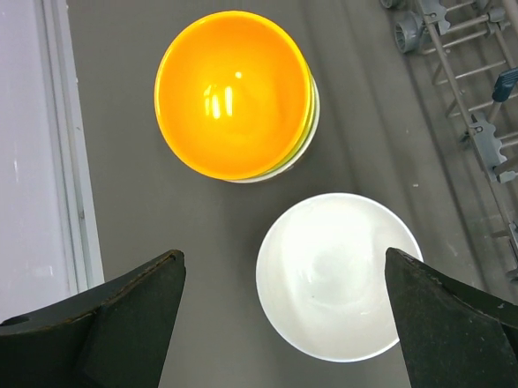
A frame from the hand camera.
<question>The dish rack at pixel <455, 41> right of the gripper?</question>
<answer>yep</answer>
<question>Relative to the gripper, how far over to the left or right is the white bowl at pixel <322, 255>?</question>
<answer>The side-to-side move that centers the gripper on the white bowl at pixel <322, 255> is 35 mm right.</answer>
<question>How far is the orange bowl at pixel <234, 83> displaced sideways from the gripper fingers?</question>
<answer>Centering the tool tip on the orange bowl at pixel <234, 83> calls for a sideways translation of 38 mm left.</answer>
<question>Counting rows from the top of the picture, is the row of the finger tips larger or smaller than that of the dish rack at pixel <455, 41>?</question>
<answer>The row number is larger for the finger tips.</answer>
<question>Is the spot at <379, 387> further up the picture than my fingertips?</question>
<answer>Nope.</answer>
